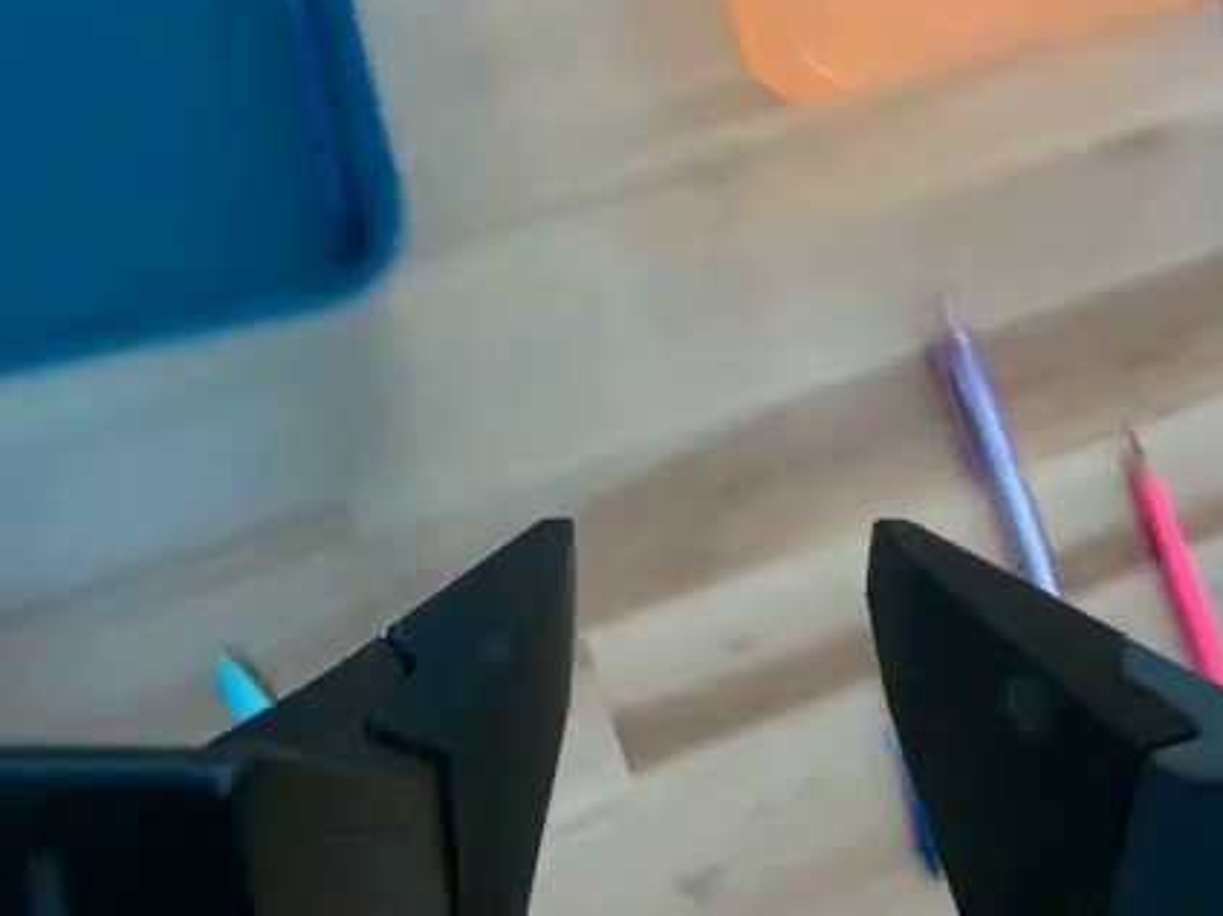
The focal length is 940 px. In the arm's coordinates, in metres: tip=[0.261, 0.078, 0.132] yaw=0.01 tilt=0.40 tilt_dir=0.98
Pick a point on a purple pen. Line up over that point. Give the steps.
Purple pen: at (967, 371)
Going straight down, the gripper lands at: (566, 461)
Error right in the picture ≈ 0.119 m
Error up in the picture ≈ 0.024 m
Picture right, in the arm's axes = (cos(yaw), sin(yaw)) = (cos(0.01), sin(0.01)) = (1.000, 0.010)
Picture up, in the arm's axes = (-sin(yaw), cos(yaw)) = (-0.010, 1.000)
Move = error right * picture right + error up * picture up = 0.119 * (1.000, 0.010) + 0.024 * (-0.010, 1.000) = (0.119, 0.025) m
Target = tip + move = (0.261, 0.078) + (0.119, 0.025) = (0.380, 0.103) m
Length of the move = sqrt(0.119^2 + 0.025^2) = 0.122 m
Lined up before the move (within 0.02 m)? 0.122 >= 0.02, so no
